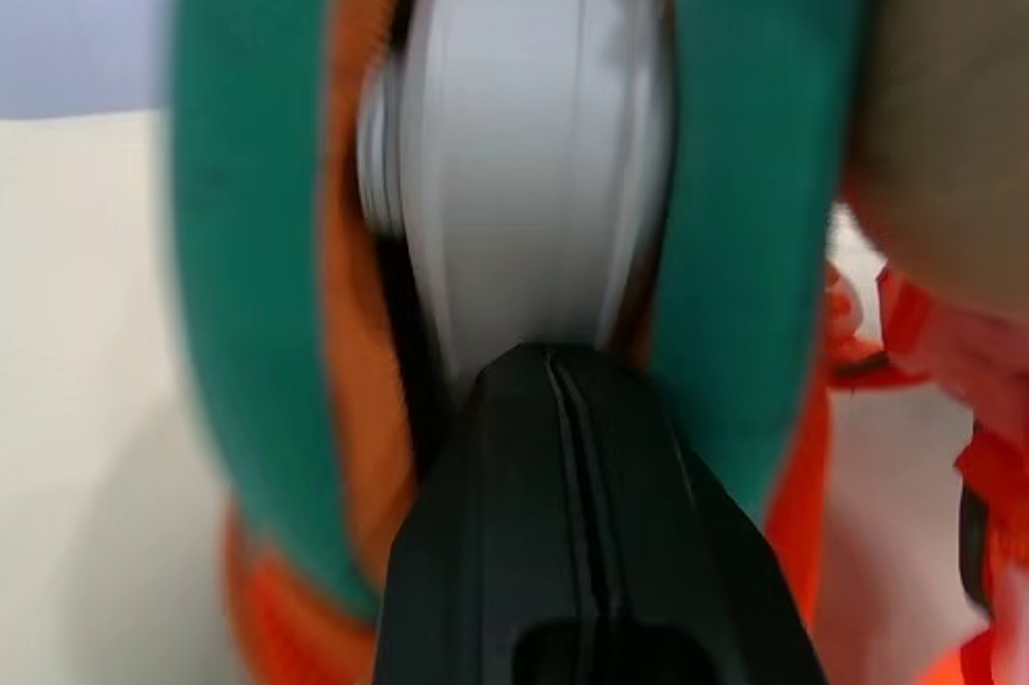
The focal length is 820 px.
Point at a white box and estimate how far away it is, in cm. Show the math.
Pixel: (523, 154)
Edges: (368, 104), (671, 104)
Span in the image = 671 - 368 = 303 px
True span ≈ 2.9 cm
Distance from the camera = focal length × true span / span in the image = 820 × 2.9 / 303 = 7.8 cm
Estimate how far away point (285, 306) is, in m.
0.08
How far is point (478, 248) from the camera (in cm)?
8.1
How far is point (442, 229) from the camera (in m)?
0.08
